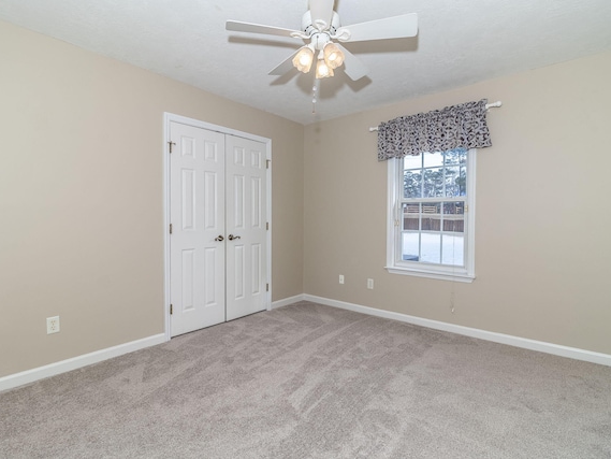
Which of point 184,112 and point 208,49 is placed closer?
point 208,49

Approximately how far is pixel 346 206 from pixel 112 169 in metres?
2.67

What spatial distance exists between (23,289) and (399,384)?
2.82m

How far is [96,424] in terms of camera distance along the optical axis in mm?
1898

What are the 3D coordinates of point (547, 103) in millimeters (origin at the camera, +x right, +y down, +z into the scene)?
(2137, -1111, 2893)

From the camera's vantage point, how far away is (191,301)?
134 inches

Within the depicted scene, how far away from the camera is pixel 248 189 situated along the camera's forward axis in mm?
3958

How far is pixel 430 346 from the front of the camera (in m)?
3.06

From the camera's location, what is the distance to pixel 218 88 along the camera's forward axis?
11.1ft

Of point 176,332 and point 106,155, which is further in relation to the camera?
point 176,332

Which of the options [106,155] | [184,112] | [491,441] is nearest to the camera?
[491,441]

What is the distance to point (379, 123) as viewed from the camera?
393 centimetres

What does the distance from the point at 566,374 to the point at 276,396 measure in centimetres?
223

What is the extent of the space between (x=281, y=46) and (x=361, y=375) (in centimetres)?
262

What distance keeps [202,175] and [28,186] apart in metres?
1.44

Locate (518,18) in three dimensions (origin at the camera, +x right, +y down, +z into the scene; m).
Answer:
(1.43, -1.42, 2.20)

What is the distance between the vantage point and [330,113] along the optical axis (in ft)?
13.7

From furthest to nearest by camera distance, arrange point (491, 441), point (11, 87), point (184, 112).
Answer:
point (184, 112) → point (11, 87) → point (491, 441)

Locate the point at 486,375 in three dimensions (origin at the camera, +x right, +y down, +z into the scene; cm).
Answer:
(139, 112, 250)

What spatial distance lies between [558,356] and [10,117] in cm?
472

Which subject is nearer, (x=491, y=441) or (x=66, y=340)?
(x=491, y=441)

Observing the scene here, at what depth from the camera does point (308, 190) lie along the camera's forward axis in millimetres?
4672

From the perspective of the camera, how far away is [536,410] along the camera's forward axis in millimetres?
2062
